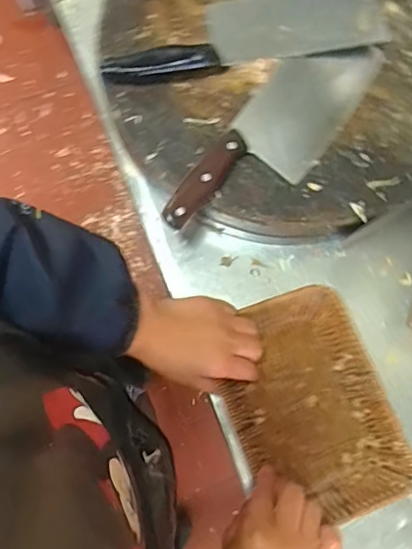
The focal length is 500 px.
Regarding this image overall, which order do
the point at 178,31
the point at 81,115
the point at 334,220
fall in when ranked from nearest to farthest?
the point at 334,220
the point at 178,31
the point at 81,115

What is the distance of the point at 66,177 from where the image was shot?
146.3cm

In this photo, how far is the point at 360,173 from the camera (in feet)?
1.698

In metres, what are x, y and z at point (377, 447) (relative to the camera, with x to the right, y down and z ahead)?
(0.165, 0.166, 0.495)

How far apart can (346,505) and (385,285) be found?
228 millimetres

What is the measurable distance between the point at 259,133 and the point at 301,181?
0.066 m

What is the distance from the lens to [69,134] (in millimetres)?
1464

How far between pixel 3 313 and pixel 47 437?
0.098 metres

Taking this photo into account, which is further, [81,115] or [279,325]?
[81,115]

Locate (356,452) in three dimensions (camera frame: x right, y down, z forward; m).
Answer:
(0.145, 0.171, 0.495)

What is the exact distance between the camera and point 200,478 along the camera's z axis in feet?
4.173

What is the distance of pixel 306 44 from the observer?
1.743 ft

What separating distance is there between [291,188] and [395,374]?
0.227 m

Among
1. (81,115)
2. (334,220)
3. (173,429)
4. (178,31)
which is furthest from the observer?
(81,115)

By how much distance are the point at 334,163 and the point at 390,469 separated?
0.302 m

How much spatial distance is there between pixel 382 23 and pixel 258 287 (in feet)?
1.046

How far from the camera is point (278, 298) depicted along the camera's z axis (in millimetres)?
514

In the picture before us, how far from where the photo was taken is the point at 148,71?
52.7cm

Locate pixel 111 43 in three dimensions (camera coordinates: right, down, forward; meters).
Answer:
(-0.108, -0.264, 0.556)

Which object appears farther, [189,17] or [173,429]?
[173,429]

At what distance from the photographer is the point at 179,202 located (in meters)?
0.482

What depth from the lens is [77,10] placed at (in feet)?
2.103

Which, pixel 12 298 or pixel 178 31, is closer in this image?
pixel 12 298
